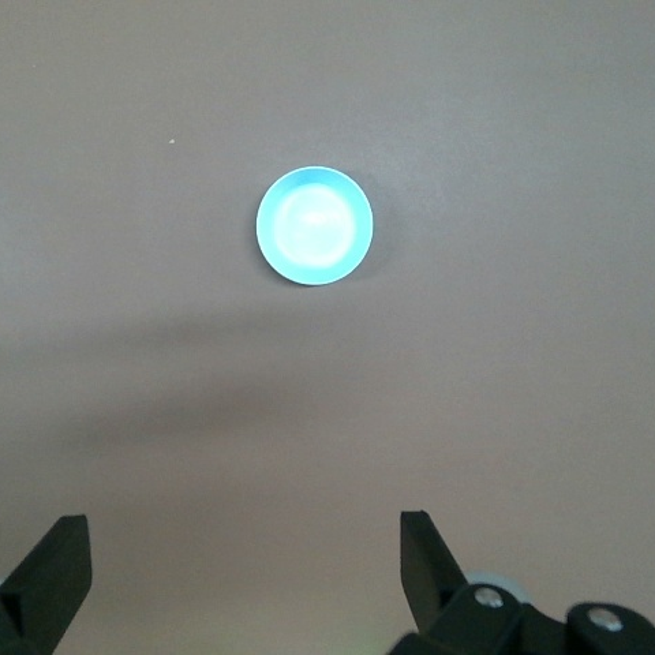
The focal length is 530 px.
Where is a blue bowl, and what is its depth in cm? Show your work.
Position in the image: (314, 225)
Edges: (255, 226), (373, 226)
Size in the image = 373 − 255 = 118 px
True size ≈ 12.6 cm
Depth = focal length × true size ÷ size in the image = 530 × 12.6 ÷ 118 = 56.6 cm
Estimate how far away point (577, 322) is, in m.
0.594
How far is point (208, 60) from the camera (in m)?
0.562
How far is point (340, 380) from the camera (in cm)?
61.7
